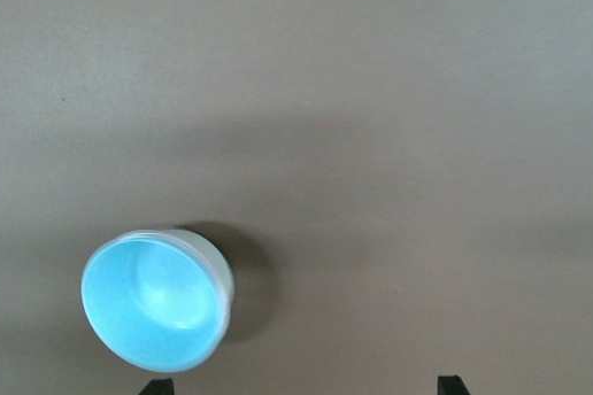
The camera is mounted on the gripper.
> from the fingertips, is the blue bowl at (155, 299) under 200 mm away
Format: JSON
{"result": false}
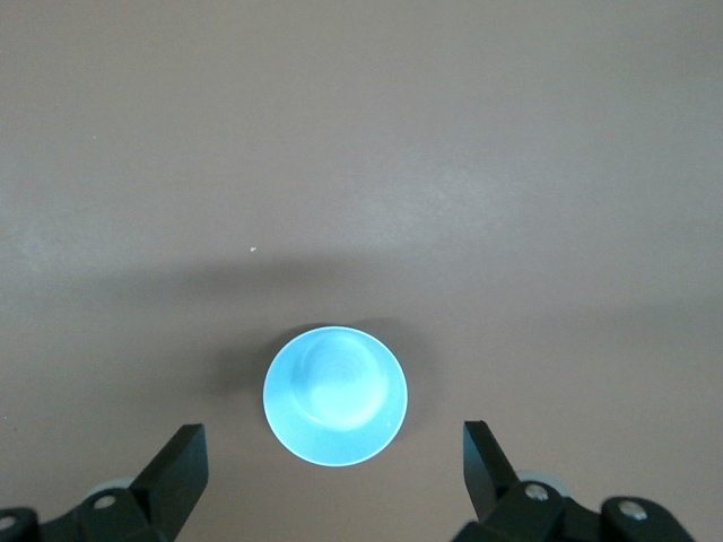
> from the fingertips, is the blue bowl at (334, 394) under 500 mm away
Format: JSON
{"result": true}
